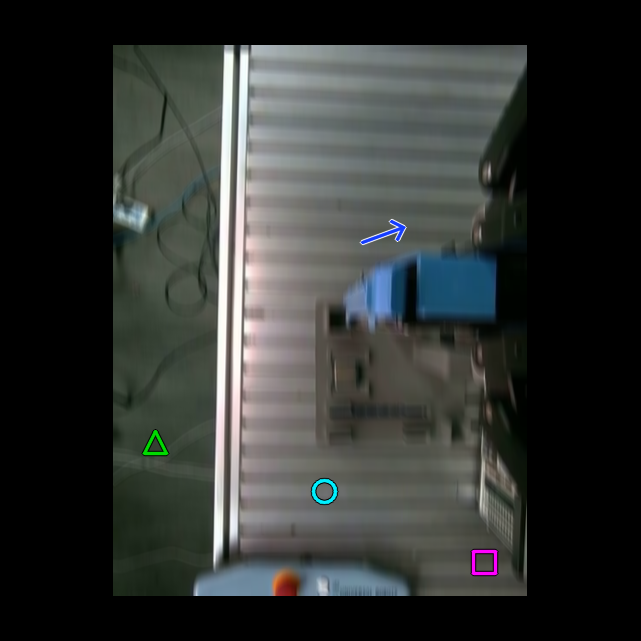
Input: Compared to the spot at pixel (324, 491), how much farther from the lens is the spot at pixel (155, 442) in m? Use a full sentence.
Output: The additional distance from the camera to the spot at pixel (155, 442), beyond the spot at pixel (324, 491), is 0.822m.
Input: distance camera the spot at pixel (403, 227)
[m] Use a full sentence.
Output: The distance from the camera to the spot at pixel (403, 227) comes out to 0.500m.
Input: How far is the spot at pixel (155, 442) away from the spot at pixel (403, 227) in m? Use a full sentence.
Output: Measured in 3D, the distance from the spot at pixel (155, 442) to the spot at pixel (403, 227) is 1.286m.
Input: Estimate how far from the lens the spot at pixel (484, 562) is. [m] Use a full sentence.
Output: The range from the camera to the spot at pixel (484, 562) is 0.511m.
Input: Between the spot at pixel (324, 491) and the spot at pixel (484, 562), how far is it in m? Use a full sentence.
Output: From the spot at pixel (484, 562) to the spot at pixel (324, 491) it is 0.267m.
